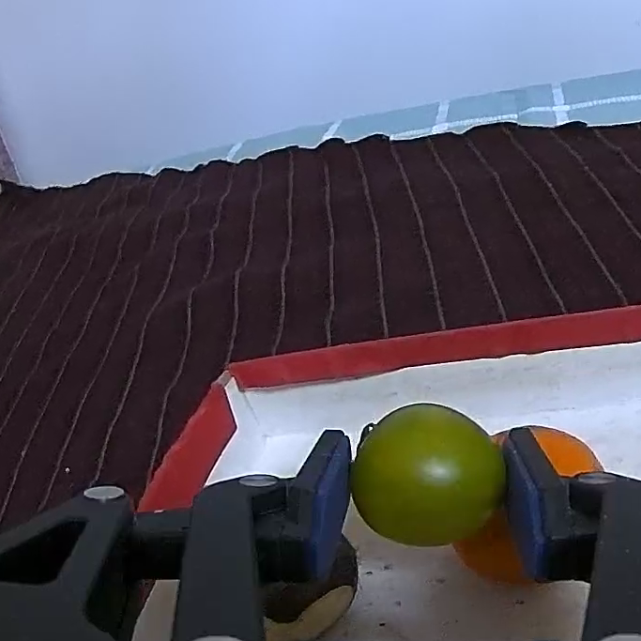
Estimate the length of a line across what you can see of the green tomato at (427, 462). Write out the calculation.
Actual span ≈ 2.9 cm
Edge pixels: (427, 404), (427, 545)
Apparent span = 545 − 404 = 141 px
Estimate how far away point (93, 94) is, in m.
0.911
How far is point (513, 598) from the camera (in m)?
0.174
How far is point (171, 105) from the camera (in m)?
0.898
